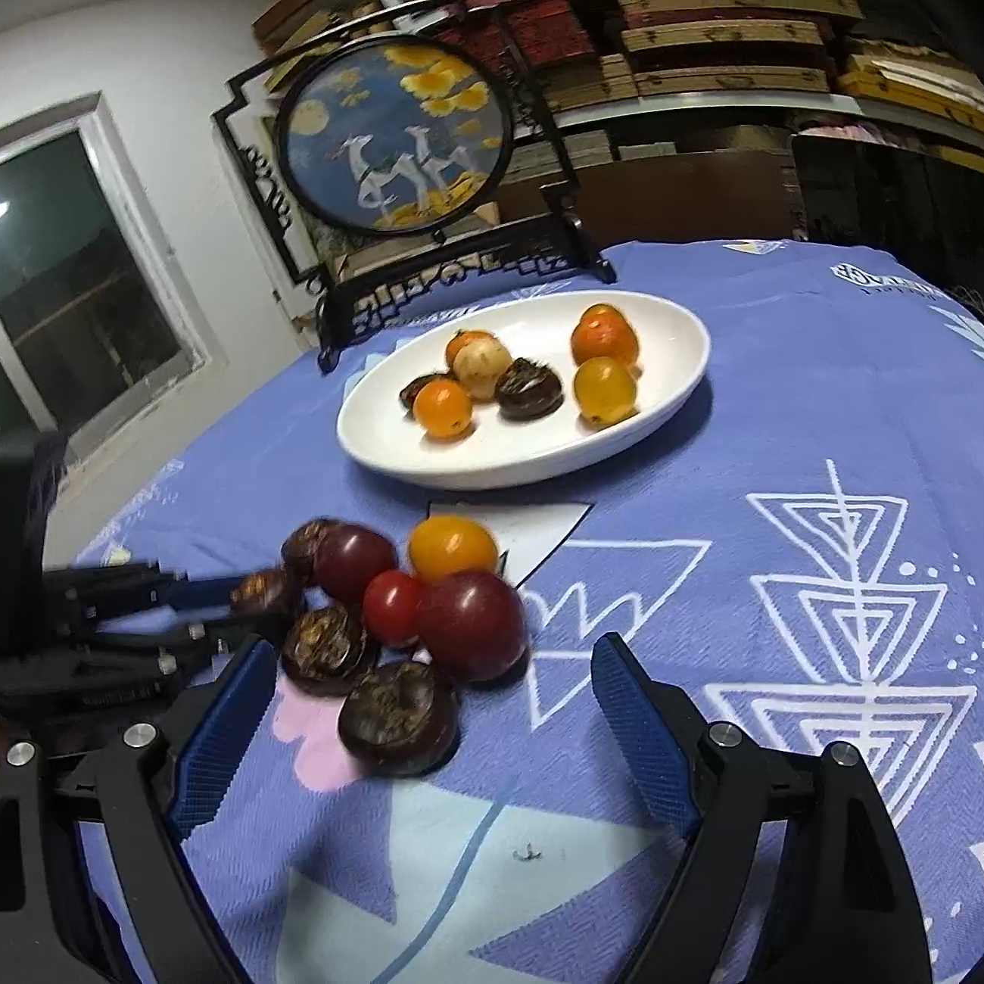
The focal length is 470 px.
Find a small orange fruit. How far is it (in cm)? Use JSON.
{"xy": [442, 408], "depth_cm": 28.0}
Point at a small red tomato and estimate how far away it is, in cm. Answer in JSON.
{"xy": [392, 596], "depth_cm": 18.1}
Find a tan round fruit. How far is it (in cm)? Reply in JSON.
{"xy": [480, 363], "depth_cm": 29.4}
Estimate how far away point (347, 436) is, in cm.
29.0
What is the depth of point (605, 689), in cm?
10.6
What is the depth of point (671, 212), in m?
0.90
